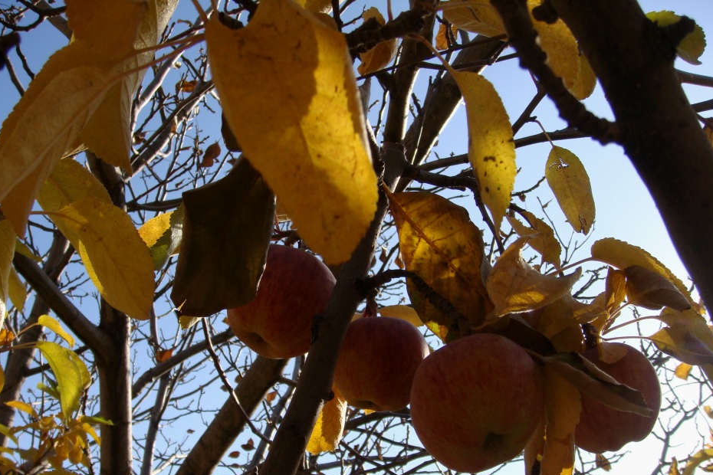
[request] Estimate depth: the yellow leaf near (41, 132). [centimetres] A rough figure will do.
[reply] About 24 centimetres from the camera.
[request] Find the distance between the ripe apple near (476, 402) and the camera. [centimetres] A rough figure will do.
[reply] I'd say 38 centimetres.
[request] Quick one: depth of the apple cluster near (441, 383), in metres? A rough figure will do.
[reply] Depth: 0.39 metres.
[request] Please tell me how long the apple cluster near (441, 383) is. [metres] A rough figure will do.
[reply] Roughly 0.25 metres.
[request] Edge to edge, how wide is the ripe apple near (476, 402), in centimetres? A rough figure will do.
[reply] I'd say 7 centimetres.
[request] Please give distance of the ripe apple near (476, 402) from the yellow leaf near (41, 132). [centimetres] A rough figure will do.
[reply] ~24 centimetres
